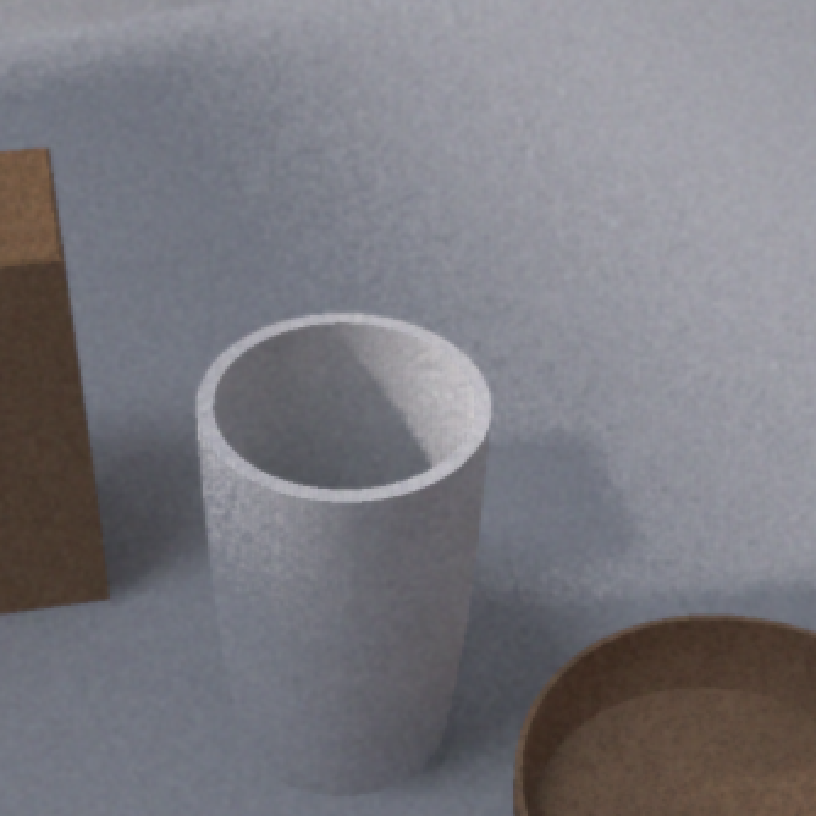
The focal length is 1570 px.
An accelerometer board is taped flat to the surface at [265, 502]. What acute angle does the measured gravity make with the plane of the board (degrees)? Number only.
1

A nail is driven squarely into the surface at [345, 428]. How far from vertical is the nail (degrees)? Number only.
89

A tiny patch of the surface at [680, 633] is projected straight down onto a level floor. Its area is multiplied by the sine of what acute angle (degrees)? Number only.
3

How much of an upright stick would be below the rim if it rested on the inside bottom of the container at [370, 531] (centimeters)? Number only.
9.1

